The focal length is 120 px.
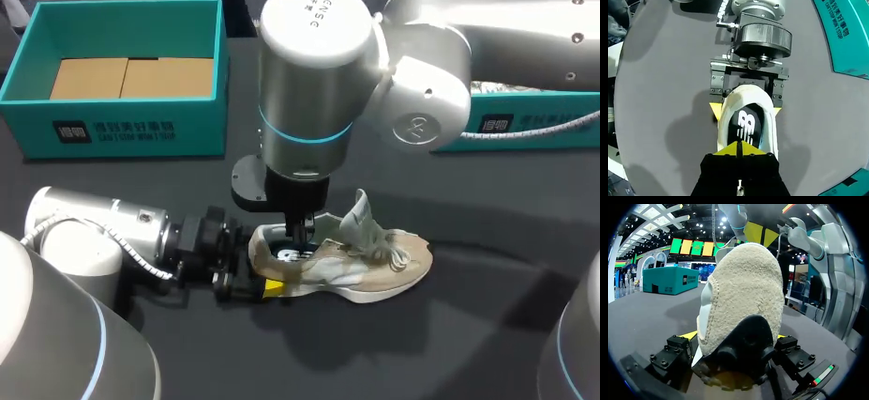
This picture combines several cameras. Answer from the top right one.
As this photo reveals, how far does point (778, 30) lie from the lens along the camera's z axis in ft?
0.385

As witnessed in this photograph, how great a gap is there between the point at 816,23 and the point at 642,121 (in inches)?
21.77

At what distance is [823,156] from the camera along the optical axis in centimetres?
25.8

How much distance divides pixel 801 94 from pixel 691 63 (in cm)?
25.3

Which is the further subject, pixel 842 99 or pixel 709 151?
pixel 842 99

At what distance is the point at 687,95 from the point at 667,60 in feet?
0.318

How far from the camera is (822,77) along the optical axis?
268 mm

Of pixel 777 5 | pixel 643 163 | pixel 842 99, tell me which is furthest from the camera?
pixel 842 99

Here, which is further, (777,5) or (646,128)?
(646,128)

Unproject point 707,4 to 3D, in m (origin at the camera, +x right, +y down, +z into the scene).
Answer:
(-0.081, -0.242, 0.251)

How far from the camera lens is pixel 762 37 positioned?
11.9 cm

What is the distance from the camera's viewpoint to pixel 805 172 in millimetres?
250

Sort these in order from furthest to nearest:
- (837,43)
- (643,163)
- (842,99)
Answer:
(842,99)
(837,43)
(643,163)

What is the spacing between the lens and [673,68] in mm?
237

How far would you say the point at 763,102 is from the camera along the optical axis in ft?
0.454

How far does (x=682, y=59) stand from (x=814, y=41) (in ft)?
1.123

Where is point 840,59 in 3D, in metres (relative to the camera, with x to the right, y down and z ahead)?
(0.274, -0.103, 0.241)

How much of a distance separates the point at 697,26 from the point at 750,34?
0.193 metres

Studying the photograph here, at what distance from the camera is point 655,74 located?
23.2 cm

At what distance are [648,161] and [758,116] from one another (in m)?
0.285

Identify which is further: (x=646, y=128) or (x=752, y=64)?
(x=646, y=128)

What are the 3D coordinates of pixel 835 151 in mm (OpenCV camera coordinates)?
(289, 161, 262)

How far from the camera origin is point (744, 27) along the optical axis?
0.128 metres
